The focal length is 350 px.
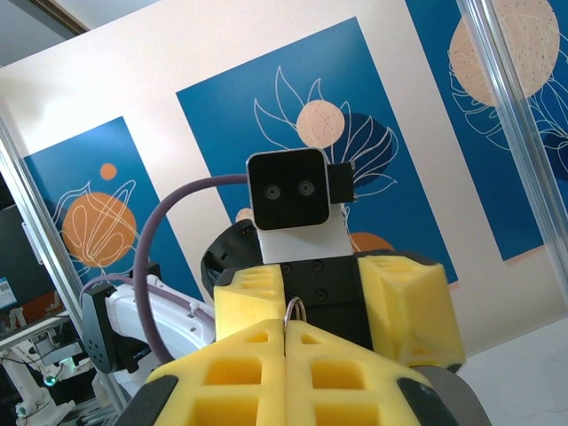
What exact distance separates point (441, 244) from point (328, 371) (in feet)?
2.53

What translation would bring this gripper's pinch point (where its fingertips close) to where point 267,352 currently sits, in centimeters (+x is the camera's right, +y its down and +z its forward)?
(-0.4, -0.4, -2.1)

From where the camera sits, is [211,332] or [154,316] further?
[154,316]

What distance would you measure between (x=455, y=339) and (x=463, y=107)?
2.509ft

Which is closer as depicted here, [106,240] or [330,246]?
[330,246]

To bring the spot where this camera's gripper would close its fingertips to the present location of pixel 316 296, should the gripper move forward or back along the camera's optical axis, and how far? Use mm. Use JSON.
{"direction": "forward", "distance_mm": 81}

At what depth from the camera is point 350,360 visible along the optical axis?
7.1 cm

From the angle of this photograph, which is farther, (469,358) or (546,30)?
(469,358)

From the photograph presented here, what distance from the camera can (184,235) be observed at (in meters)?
0.76

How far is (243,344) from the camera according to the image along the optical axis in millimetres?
76

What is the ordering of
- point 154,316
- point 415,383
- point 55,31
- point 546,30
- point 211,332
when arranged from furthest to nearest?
point 55,31 > point 546,30 > point 154,316 > point 211,332 > point 415,383

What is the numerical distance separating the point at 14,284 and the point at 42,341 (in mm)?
174

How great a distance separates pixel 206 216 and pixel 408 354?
680 mm

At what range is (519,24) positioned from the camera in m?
0.66

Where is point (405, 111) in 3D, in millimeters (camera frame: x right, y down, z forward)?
(263, -217, 743)

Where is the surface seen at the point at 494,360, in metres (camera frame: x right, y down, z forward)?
(0.413, 0.287, 0.671)

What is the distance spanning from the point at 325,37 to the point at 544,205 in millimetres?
590

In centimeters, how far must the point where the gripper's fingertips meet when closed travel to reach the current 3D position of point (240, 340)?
2.0

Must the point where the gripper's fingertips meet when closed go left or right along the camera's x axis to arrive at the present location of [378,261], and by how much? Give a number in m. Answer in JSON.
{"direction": "right", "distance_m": 0.041}

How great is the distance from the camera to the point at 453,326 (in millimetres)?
111

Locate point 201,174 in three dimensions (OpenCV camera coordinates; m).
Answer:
(-0.173, -0.082, 0.744)

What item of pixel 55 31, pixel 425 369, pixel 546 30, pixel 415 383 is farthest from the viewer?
pixel 55 31

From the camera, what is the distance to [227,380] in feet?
0.24

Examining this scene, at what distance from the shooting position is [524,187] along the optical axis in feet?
2.48

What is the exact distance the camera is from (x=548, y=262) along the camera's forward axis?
2.530ft

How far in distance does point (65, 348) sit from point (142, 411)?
3.376 ft

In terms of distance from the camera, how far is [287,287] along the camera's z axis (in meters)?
0.18
